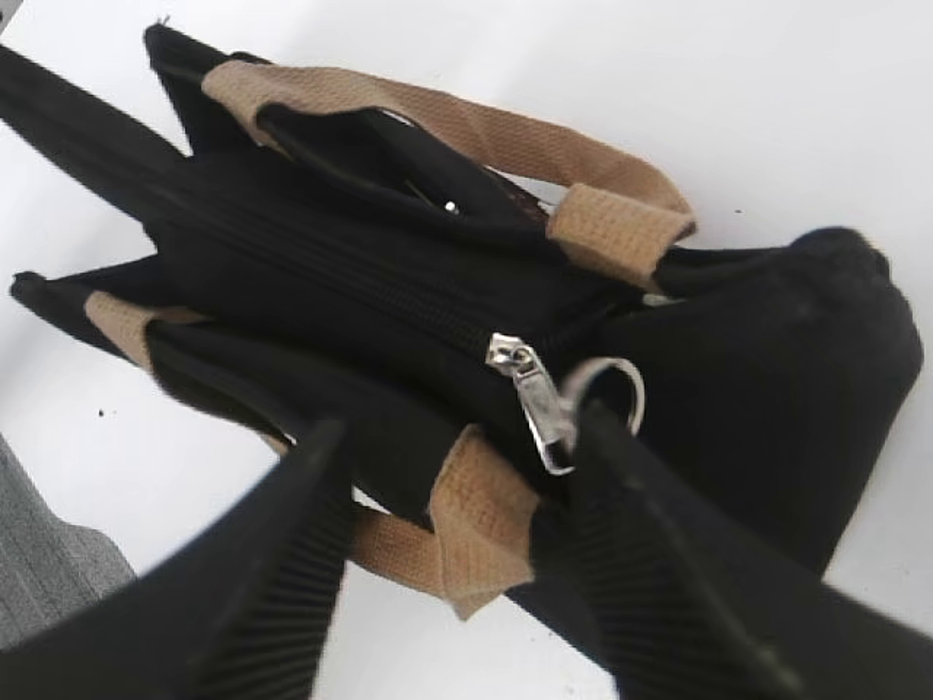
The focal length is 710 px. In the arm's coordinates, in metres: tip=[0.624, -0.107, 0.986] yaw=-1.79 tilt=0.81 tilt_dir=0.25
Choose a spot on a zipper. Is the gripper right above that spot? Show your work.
Zipper: at (349, 286)
Spot straight below the gripper: (664, 501)
Gap right in the image ~ -0.046 m
Gap up in the image ~ 0.051 m
Image right, in the arm's axes = (cos(yaw), sin(yaw)) = (cos(-1.79), sin(-1.79)) = (-0.217, -0.976)
Image up, in the arm's axes = (-sin(yaw), cos(yaw)) = (0.976, -0.217)
Move = gap right * image right + gap up * image up = -0.046 * (-0.217, -0.976) + 0.051 * (0.976, -0.217) = (0.060, 0.034) m
Goal = tip + move = (0.624, -0.107) + (0.060, 0.034) = (0.684, -0.073) m
Length of the move = sqrt(0.060**2 + 0.034**2) = 0.069 m
Lined up (within 0.02 m)? 0.069 >= 0.02, so no
